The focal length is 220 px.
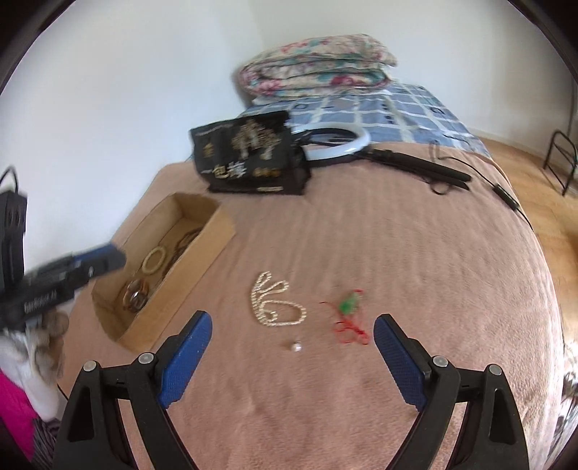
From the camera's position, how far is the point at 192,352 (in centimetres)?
8.4

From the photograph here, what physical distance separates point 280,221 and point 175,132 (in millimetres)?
628

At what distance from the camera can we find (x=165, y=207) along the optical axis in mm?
385

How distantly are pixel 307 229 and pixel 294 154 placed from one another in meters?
0.124

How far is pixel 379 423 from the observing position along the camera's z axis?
150 mm

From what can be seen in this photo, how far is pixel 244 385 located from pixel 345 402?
0.107 m

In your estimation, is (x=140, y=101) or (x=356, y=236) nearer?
(x=356, y=236)

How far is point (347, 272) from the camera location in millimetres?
266

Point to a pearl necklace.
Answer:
[272,303]

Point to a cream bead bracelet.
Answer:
(156, 260)

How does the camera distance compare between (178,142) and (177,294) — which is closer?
(177,294)

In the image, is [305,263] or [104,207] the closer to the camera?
[305,263]

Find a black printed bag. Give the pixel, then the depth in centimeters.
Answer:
[249,155], 36.9 centimeters

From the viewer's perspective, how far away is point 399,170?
0.376m

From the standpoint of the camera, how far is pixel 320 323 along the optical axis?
234mm

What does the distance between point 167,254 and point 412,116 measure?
0.838 metres

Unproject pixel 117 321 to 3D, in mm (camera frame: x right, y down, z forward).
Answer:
(-289, 120, 278)

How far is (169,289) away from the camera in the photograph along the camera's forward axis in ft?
0.857

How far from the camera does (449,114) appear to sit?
58.6cm

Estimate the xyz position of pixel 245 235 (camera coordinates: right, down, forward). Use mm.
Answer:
(-69, -22, 348)

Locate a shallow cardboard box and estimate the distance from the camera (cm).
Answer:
(213, 227), 30.3 cm
